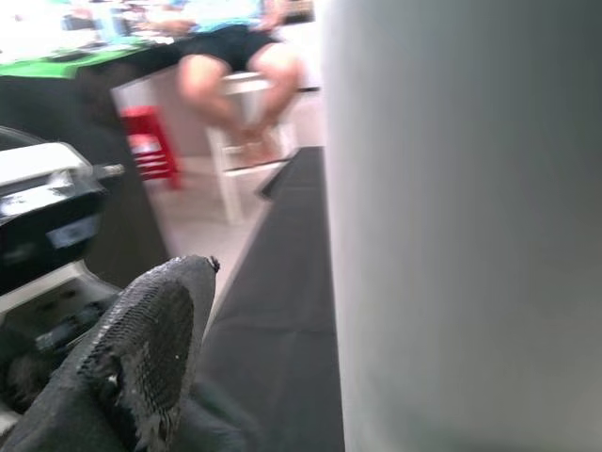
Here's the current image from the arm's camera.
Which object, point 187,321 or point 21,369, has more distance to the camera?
Point 21,369
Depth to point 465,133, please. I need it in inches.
About 2.7 inches
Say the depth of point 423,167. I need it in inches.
About 2.7 inches
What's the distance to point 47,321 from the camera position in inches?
About 5.6 inches
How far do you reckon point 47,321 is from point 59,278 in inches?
About 0.9 inches
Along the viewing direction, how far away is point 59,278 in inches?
About 6.3 inches
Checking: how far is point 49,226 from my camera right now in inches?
About 5.4 inches
